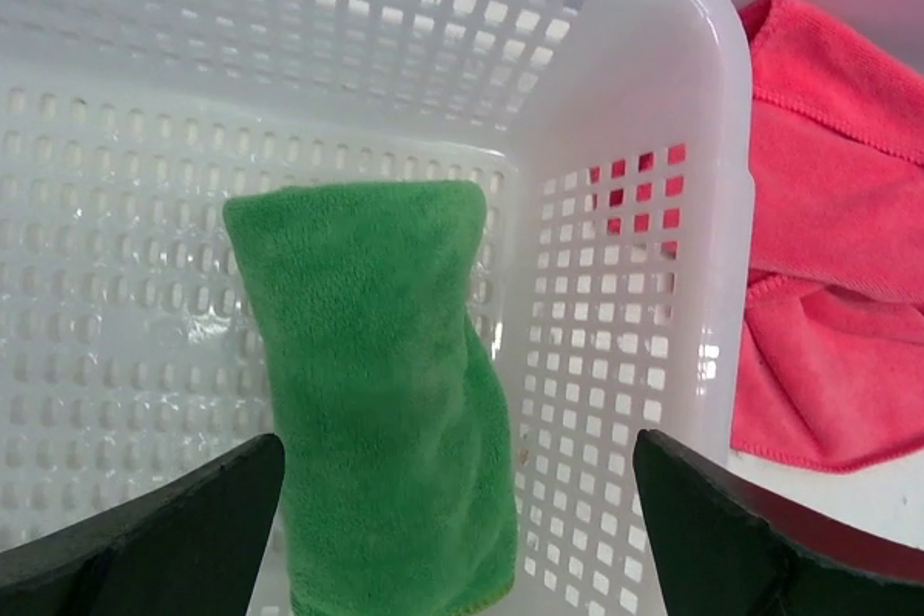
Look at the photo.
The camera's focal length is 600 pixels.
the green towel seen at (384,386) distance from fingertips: 4.6 cm.
